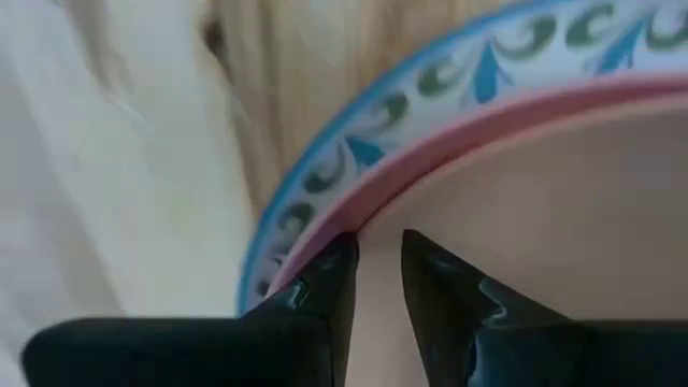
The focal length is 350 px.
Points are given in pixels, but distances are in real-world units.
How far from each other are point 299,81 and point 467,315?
0.232 ft

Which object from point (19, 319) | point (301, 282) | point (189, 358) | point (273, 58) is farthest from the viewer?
point (19, 319)

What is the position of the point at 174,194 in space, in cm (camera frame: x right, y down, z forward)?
(-5.1, 0.0, 10.5)

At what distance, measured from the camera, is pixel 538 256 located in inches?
4.79

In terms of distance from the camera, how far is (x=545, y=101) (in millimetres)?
97

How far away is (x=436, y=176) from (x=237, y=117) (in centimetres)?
6.2

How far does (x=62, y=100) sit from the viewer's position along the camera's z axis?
89 mm

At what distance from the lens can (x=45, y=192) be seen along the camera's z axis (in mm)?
99

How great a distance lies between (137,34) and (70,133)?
33 mm

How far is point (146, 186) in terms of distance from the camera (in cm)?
10.3

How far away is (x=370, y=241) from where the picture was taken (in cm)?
11.5

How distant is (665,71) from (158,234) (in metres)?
0.158

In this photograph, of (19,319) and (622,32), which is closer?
(622,32)

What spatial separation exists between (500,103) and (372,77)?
0.036 meters

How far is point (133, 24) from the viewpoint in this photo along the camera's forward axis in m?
0.083

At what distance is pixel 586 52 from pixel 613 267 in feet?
0.259

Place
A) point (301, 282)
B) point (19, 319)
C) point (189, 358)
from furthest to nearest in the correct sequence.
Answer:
point (19, 319) > point (301, 282) > point (189, 358)

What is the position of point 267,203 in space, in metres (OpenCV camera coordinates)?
(-0.024, 0.003, 0.111)

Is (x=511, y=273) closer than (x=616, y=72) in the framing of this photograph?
No

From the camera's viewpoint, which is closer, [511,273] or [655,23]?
[655,23]

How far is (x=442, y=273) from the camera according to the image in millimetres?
76

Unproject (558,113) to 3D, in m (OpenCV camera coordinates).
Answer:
(0.063, -0.024, 0.101)

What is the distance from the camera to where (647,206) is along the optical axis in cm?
11.4
